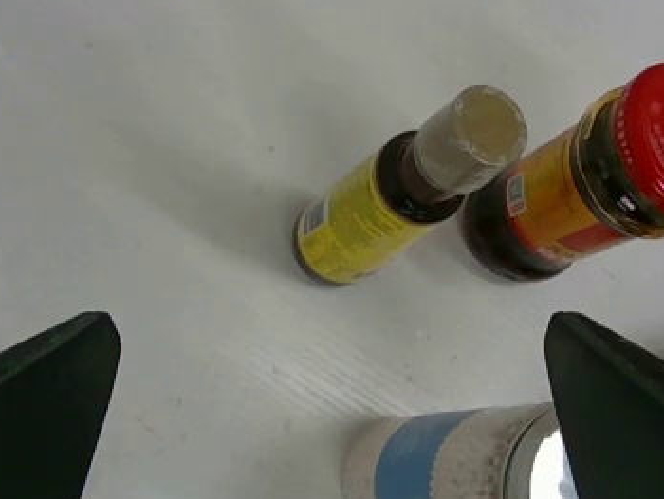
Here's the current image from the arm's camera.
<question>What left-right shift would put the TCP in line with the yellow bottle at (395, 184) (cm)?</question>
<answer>2.0 cm to the right.</answer>
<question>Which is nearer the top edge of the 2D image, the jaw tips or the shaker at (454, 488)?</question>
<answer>The jaw tips are nearer the top of the 2D image than the shaker at (454, 488).</answer>
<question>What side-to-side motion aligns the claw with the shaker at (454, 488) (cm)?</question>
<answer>Approximately 3.8 cm to the right.</answer>
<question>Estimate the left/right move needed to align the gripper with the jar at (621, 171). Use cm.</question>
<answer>10.9 cm to the right, roughly.</answer>
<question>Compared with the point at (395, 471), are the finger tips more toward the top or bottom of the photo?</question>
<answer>The finger tips are nearer the top of the photo than the point at (395, 471).</answer>
